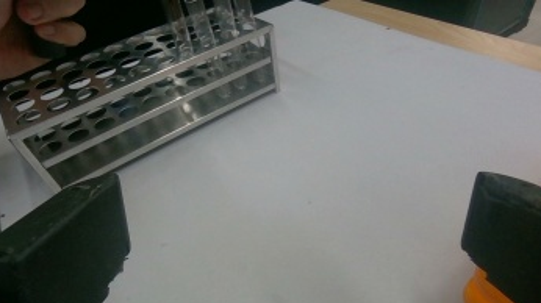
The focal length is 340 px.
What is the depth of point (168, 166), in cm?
31.1
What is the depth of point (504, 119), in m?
0.298
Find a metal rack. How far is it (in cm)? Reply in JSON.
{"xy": [86, 105], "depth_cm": 26.7}
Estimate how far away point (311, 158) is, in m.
0.295
